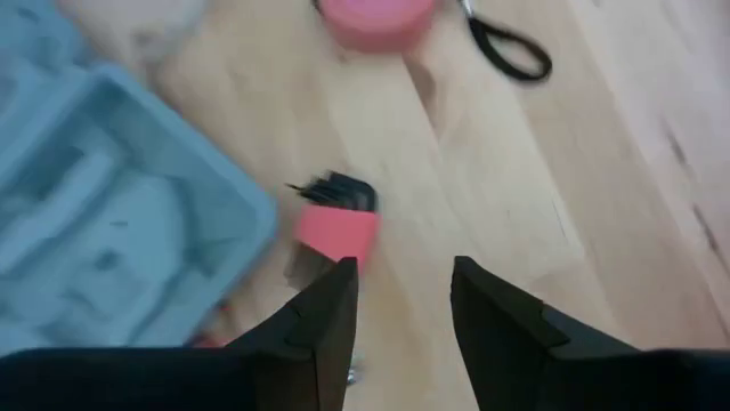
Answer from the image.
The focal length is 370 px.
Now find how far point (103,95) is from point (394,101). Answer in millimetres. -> roughly 145mm
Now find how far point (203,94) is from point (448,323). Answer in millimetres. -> roughly 169mm
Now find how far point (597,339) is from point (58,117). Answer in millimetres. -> roughly 231mm
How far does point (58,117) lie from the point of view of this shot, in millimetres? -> roughly 178mm
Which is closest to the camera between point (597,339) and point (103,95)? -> point (597,339)
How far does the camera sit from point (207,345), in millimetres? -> roughly 179mm
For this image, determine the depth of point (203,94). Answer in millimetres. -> roughly 194mm
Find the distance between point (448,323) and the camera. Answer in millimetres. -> roughly 170mm
